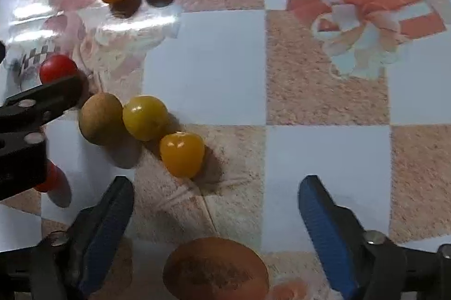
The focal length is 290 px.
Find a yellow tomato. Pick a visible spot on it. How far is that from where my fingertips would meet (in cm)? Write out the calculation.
Where the fingertips would meet: pixel (217, 186), depth ≈ 12.9 cm
Yellow tomato: pixel (180, 154), depth ≈ 12.4 cm
Forward = object depth − fingertip depth = 12.4 − 12.9 = -0.5 cm
Right of the fingertips ≈ -1.6 cm
Down from the fingertips ≈ -1.6 cm
Distance = √(forward² + right² + down²) = √((-0.5)² + (-1.6)² + (-1.6)²) = 2.3 cm
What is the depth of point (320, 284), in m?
0.115
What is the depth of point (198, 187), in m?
0.136
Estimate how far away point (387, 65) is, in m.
0.134
